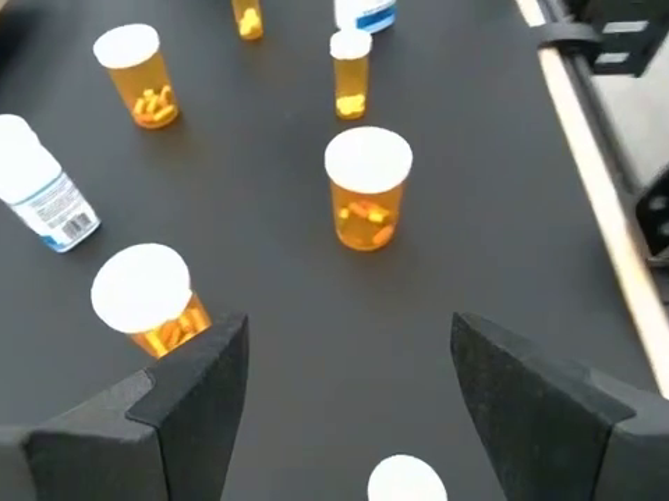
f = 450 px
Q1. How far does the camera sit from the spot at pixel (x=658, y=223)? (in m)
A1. 0.267 m

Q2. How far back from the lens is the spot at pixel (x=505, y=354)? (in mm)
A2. 82 mm

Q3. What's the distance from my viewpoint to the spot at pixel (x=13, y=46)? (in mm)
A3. 441 mm

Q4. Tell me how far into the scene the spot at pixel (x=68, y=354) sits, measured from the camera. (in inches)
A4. 10.3 in

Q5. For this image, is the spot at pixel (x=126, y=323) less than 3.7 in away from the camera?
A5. no

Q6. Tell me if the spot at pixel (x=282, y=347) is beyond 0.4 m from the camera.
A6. no

